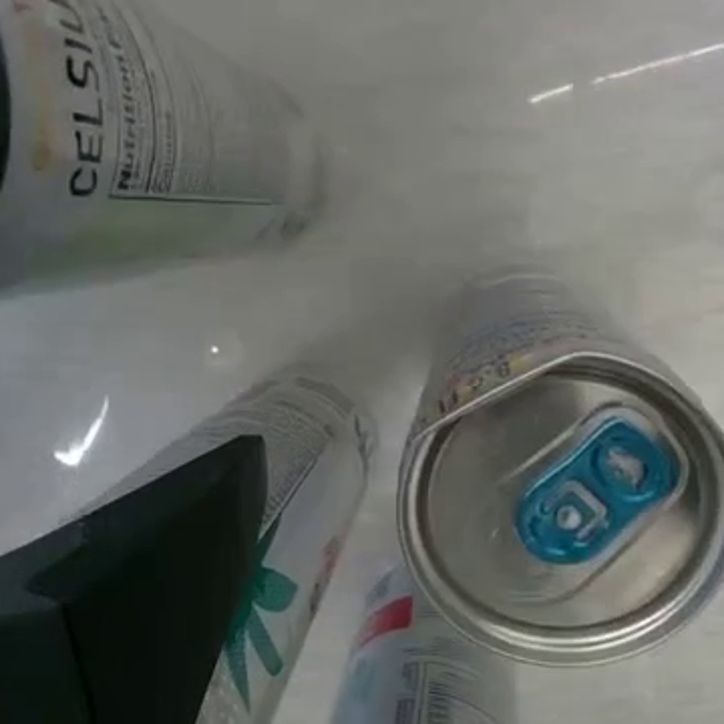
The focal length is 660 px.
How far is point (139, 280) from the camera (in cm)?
23.7
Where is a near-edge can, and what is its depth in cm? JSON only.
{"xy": [49, 147], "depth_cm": 7.7}
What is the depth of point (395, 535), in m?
0.250
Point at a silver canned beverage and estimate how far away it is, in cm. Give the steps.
Pixel: (572, 503)
Edge pixels: (448, 617), (655, 358)
Size in the image = sqrt((655 - 448)^2 + (617 - 358)^2) = 332 px
Physical size: about 5.1 cm
Distance = focal length * physical size / size in the image = 660 * 5.1 / 332 = 10.1 cm
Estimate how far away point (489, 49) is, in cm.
21.2
